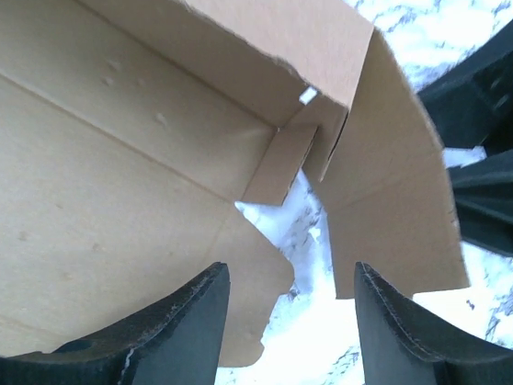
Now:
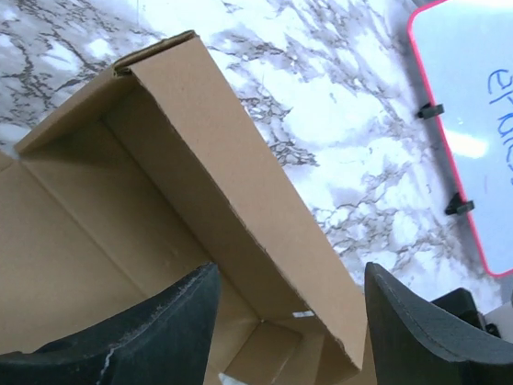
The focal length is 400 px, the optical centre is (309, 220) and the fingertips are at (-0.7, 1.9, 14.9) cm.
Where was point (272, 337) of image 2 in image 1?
[288, 144]
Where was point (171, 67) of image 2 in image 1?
out of view
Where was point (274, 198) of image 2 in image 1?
out of view
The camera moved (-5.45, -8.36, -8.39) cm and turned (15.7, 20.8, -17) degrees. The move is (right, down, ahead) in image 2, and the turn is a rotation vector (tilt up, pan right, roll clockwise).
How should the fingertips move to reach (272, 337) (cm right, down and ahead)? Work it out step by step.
Same point in image 1: (288, 144)
Lens distortion: small
Corrected for the turn = (288, 144) rotated by (-15.7, -20.8, 17) degrees = (145, 227)
Parallax in x = 145 − 272 = -127 px
Pixels from centre = 145 − 309 = -164 px
Depth = (focal length × move right − pixels from centre × move ahead) ÷ parallax = (400 × (-5.45) − (-164) × (-8.39)) ÷ (-127) = (-2180 − 1375.96) ÷ (-127) = -3555.96 ÷ (-127) = 28.0 cm
Right of the camera = (x − centre x) × depth ÷ focal length = (272 − 309) × 28.0 ÷ 400 = -2.6 cm
Down from the camera = (y − centre y) × depth ÷ focal length = (337 − 220) × 28.0 ÷ 400 = 8.2 cm
From the fingertips = (right, down, depth) − fingertips = (-2.6, 8.2, 28.0) − (-0.7, 1.9, 14.9) = (-1.9, 6.3, 13.1) cm
Between the fingers? no
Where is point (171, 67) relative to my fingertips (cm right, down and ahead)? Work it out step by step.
Same point in image 1: out of view, so can't triangulate
Depth by eye ≈ 15.5 cm
Right of the camera = (x − centre x) × depth ÷ focal length = (171 − 309) × 15.5 ÷ 400 = -5.3 cm
Down from the camera = (y − centre y) × depth ÷ focal length = (67 − 220) × 15.5 ÷ 400 = -5.9 cm
From the fingertips = (right, down, depth) − fingertips = (-5.3, -5.9, 15.5) − (-0.7, 1.9, 14.9) = (-4.6, -7.8, 0.6) cm
Between the fingers? no
